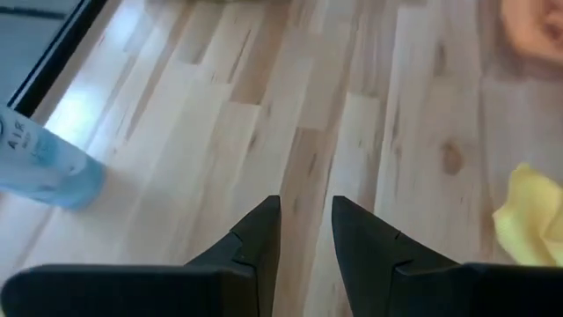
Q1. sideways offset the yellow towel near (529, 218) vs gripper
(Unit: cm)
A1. 17.4 cm right.

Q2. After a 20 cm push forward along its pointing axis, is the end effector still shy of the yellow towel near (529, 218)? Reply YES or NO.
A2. NO.

